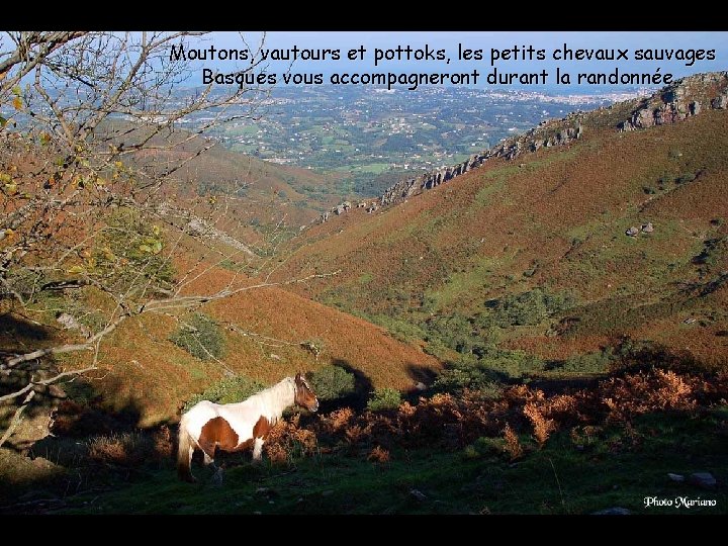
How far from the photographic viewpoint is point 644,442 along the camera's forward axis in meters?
8.22

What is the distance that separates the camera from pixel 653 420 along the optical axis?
909 centimetres

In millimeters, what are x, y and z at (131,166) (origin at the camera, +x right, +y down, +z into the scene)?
(-2459, -1130, 5957)

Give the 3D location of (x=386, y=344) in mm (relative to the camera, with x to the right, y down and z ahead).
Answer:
(1316, 4125, 32531)

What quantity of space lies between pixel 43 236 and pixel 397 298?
53207 mm

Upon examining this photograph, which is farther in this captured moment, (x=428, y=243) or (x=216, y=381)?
(x=428, y=243)

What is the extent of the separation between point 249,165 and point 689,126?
73.6 metres

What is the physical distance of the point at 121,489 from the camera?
10.3 m

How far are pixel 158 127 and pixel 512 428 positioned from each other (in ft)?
26.1

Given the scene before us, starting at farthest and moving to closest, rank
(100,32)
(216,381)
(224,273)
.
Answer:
(224,273)
(216,381)
(100,32)

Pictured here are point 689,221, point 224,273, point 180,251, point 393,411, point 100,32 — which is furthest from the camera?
point 689,221

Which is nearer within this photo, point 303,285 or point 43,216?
point 43,216

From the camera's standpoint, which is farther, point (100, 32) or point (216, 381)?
point (216, 381)

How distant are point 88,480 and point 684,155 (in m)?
66.3

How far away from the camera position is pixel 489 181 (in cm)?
7325

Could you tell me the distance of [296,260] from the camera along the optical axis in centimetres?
7931

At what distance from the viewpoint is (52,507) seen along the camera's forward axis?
8.98 m

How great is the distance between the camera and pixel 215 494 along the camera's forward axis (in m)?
8.85

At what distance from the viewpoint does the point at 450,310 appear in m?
52.2

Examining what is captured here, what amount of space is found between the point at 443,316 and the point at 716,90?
172 feet

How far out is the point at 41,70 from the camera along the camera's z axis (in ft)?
17.9

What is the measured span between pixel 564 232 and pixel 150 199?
57.3 m

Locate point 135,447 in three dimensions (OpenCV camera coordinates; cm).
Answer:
(-512, 391, 1262)
